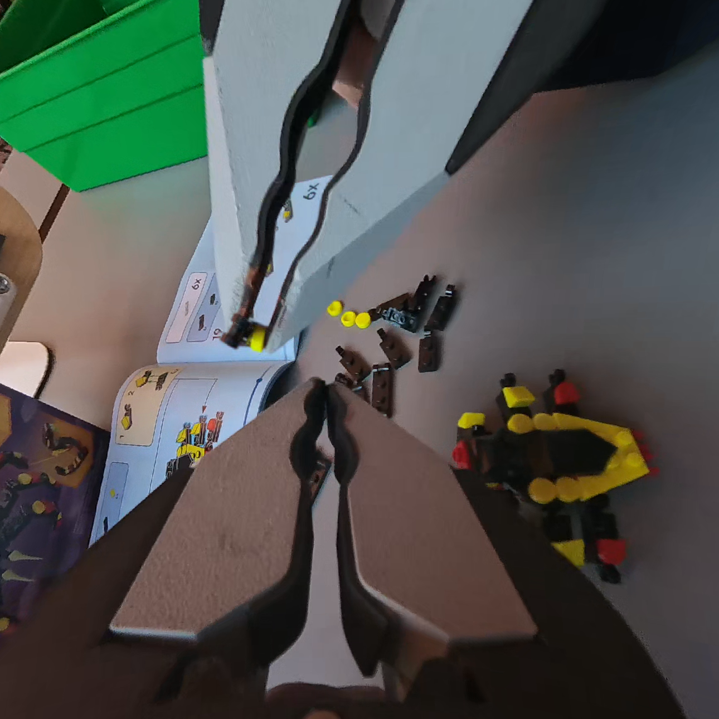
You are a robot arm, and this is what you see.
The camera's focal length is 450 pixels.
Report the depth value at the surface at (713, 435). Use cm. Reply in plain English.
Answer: The estimated depth of the surface at (713, 435) from the camera is 16.0 centimeters.
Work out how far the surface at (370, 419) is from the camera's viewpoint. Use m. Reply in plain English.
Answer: The camera sees the surface at (370, 419) at a depth of 0.110 meters.
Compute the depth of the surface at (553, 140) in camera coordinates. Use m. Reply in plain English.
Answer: Measured from the camera, the surface at (553, 140) is 0.254 meters away.
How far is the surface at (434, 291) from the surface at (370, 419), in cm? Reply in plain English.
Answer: The distance of the surface at (434, 291) from the surface at (370, 419) is about 13.6 centimeters.
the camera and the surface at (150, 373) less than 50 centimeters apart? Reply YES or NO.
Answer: YES
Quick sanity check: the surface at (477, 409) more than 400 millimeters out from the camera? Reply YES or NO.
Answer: NO
